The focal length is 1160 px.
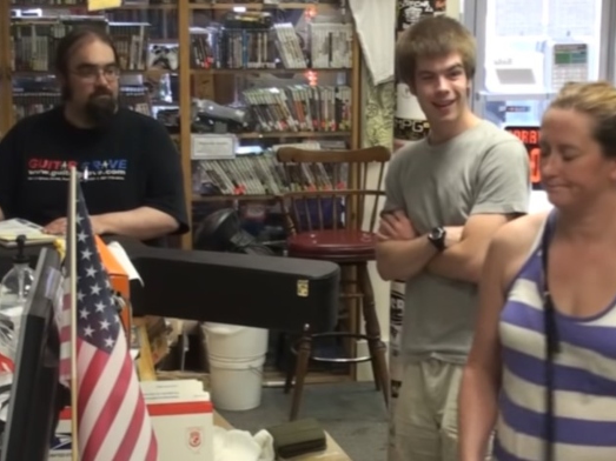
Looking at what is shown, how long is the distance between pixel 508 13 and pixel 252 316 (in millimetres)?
3508

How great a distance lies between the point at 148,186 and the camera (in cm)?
364

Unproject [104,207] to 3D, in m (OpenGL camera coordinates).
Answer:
(-0.63, 0.07, -3.58)

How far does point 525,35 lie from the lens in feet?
18.0

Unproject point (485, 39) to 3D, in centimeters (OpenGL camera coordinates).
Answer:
(84, 91, -547)

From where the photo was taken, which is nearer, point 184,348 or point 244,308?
point 244,308

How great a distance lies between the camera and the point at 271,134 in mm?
4826

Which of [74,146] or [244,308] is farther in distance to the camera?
[74,146]

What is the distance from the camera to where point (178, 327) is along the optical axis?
3.78 metres

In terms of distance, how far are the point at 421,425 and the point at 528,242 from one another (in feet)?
2.24

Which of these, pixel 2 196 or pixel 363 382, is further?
pixel 363 382

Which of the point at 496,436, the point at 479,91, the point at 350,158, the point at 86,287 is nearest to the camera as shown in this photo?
the point at 86,287

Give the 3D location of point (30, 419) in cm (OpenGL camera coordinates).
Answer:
(-30, -20, -126)

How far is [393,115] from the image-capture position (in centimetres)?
461

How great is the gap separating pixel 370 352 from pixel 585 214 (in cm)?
287

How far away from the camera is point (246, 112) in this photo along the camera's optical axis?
4794mm

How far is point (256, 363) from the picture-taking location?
4.54 metres

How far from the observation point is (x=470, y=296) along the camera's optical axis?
2423 mm

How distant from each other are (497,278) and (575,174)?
25 cm

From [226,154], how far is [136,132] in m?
1.15

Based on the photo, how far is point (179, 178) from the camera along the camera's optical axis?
3675 millimetres

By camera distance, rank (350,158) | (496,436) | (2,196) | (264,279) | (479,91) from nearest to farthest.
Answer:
(496,436)
(264,279)
(2,196)
(350,158)
(479,91)

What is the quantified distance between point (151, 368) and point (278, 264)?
0.35 metres
